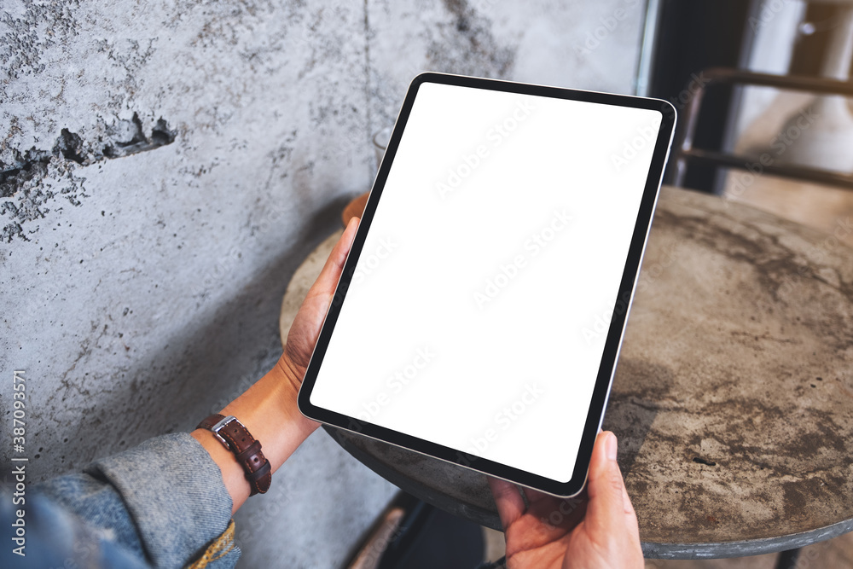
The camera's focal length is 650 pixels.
Side to side, the width of the tablet is about 6.9 inches.
In the real world, the longest dimension of the wristwatch is about 2.4 inches.
The estimated depth of the wristwatch from the camera is 16.9 inches.
